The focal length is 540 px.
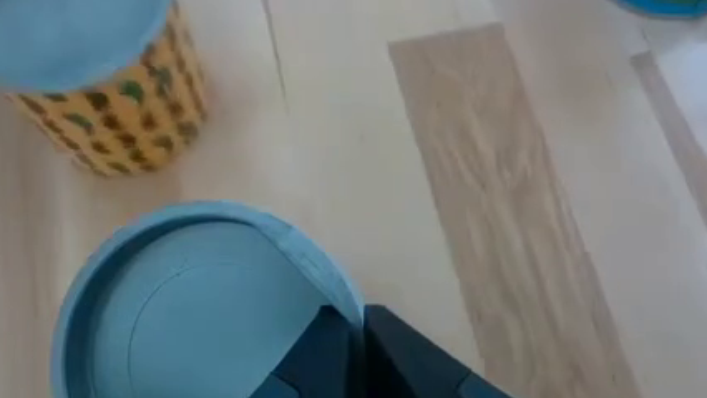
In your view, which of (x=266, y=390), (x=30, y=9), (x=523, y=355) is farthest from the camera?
(x=523, y=355)

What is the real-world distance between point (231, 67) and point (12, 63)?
0.083 meters

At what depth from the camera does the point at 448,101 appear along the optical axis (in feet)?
0.692

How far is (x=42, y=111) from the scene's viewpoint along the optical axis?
15.3cm

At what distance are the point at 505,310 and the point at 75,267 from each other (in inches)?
5.83

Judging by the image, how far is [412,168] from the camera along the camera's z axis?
0.655ft

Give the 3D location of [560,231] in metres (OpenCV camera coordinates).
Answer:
(0.071, 0.012, 0.194)

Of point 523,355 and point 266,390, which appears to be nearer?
point 266,390

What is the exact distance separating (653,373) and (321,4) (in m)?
0.181

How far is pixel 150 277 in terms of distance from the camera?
0.115 m

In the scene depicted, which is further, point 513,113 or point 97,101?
point 513,113

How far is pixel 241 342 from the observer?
111 mm

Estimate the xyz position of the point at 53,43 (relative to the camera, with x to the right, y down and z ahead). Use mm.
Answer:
(-84, -44, 146)

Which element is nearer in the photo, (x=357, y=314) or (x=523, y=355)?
(x=357, y=314)

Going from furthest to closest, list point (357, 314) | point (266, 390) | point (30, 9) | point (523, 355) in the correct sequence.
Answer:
1. point (523, 355)
2. point (30, 9)
3. point (357, 314)
4. point (266, 390)

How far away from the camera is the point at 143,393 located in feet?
0.359

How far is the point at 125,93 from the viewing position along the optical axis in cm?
15.6

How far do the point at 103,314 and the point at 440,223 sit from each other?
0.386ft

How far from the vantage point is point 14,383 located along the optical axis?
0.534 ft

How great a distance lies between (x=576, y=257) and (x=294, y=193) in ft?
0.328

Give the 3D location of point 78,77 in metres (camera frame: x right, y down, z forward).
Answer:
(-0.076, -0.034, 0.144)

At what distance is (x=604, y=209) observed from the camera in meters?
0.198

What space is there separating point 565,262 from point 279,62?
0.129 metres
